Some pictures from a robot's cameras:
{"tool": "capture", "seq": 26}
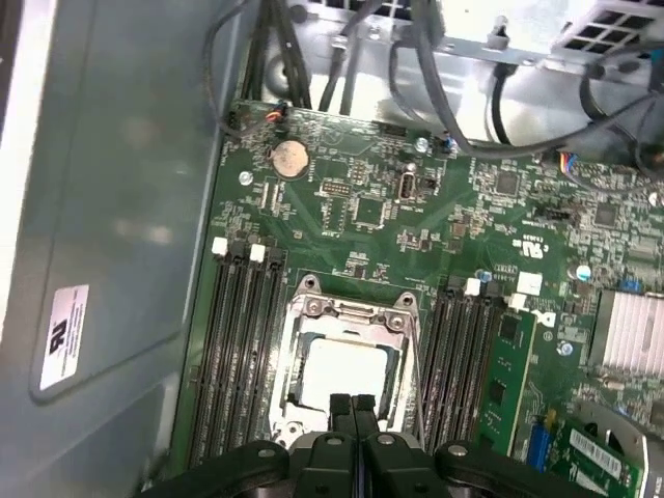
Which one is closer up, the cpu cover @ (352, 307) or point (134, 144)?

Point (134, 144)

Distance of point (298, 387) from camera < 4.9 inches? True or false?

False

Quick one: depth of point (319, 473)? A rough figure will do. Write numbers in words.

Four inches

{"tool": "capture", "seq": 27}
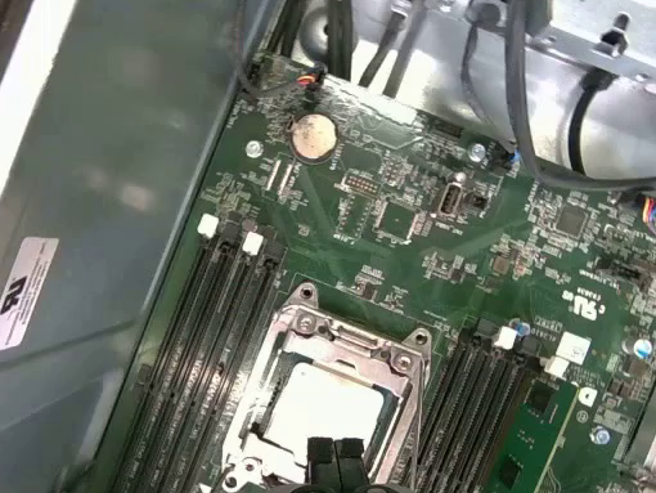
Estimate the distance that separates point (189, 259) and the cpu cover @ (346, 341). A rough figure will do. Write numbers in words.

Three inches

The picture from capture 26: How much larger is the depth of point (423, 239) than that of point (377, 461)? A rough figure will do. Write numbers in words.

Five inches

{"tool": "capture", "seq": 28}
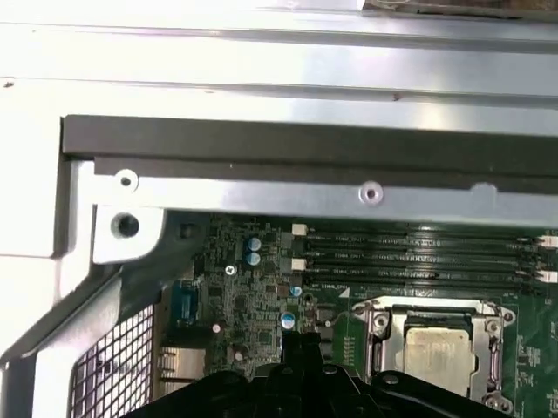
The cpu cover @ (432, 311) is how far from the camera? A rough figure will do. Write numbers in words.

Eight inches

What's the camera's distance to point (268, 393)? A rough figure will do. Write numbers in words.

Four inches

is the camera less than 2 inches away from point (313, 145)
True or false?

False

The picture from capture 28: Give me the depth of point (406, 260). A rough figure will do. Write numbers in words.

Eight inches

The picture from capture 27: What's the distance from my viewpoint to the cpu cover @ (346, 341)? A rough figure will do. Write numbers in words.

Nine inches

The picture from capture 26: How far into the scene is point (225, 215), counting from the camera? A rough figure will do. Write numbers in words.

Nine inches

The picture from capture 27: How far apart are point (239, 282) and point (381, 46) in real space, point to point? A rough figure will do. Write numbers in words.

Five inches

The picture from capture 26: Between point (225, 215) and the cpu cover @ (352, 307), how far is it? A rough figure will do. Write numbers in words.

Three inches

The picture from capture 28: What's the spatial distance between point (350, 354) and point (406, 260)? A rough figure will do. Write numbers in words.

Three inches

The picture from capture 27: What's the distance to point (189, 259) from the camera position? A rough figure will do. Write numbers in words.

Nine inches

